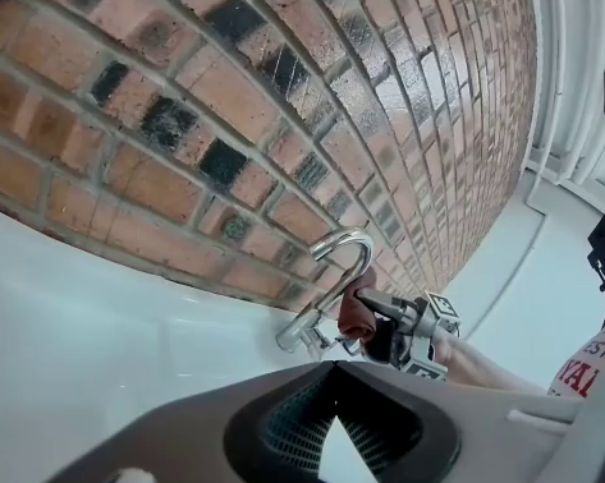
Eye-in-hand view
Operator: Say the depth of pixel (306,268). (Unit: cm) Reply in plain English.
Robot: Somewhere near 36.8 cm.
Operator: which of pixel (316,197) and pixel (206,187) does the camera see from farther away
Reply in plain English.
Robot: Pixel (316,197) is further away.
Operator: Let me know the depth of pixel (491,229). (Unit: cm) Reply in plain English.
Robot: 109.4 cm.
